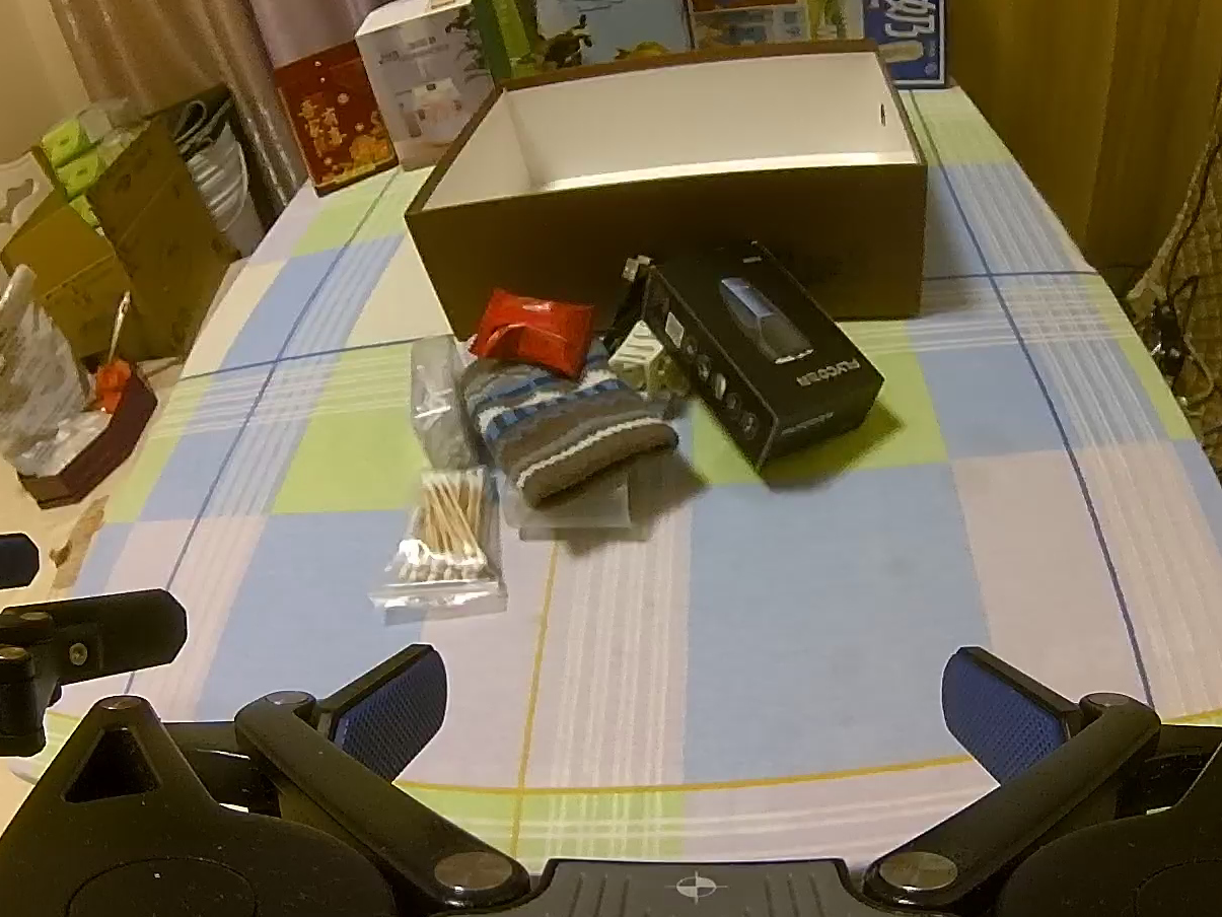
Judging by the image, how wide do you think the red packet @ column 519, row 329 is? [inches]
About 1.5 in.

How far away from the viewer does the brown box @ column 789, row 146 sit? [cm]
The brown box @ column 789, row 146 sits about 65.9 cm away.

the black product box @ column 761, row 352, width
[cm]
I'd put it at 8.8 cm.

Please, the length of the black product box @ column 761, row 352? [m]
It measures roughly 0.136 m.

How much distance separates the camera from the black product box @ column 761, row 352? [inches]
Maybe 15.9 in.

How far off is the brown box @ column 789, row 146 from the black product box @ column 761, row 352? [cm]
35.4 cm

